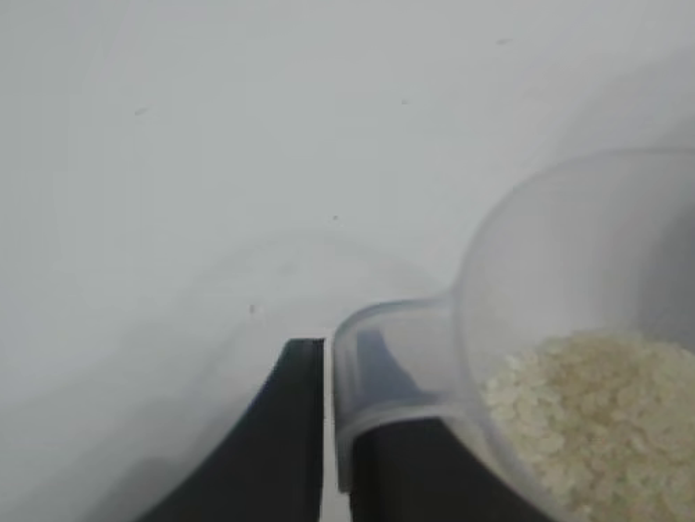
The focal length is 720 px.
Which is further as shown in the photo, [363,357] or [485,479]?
[363,357]

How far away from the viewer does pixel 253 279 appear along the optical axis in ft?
0.715

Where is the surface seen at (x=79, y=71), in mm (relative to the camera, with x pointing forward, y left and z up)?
(294, 111, 78)

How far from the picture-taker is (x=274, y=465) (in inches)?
3.24

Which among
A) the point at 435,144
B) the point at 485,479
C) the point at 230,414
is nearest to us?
the point at 485,479

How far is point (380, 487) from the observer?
7.8 cm

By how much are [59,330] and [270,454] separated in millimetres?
147

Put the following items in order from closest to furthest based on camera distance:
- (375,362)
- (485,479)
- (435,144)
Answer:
(485,479) → (375,362) → (435,144)

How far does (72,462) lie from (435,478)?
5.28 inches

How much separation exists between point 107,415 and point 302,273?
0.219 feet

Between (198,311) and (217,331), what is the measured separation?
0.010 meters

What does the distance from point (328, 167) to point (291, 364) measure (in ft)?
0.479

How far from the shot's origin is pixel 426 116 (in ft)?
0.853

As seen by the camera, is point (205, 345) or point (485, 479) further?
point (205, 345)

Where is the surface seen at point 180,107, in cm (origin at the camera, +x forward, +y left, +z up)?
(27.4, 6.5, 5.9)

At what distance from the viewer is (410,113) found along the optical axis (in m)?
0.262

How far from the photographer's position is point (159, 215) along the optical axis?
0.238 m

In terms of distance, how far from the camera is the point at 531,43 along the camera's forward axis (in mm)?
284

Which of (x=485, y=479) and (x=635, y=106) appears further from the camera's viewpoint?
(x=635, y=106)

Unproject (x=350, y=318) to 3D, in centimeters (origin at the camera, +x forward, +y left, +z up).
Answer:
(20.0, -0.1, -1.6)

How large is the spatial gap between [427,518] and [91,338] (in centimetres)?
16.0

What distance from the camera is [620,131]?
24.5 centimetres

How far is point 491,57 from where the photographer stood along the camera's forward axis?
27.9 centimetres
